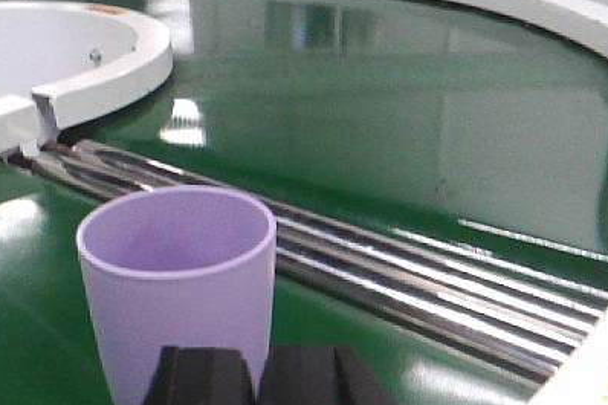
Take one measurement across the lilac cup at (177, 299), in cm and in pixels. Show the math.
True span ≈ 7.0 cm
Endpoints: (92, 319), (274, 278)
Apparent span = √((274 - 92)² + (319 - 278)²) = 187 px
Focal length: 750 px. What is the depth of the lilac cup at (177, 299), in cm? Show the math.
Distance from the camera = focal length × true span / apparent span = 750 × 7.0 / 187 = 28.1 cm
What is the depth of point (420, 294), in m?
0.429
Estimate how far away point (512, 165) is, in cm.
58.0
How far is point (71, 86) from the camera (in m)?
0.690
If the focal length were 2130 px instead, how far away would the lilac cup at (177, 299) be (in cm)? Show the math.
Distance from the camera = focal length × true span / apparent span = 2130 × 7.0 / 187 = 79.7 cm
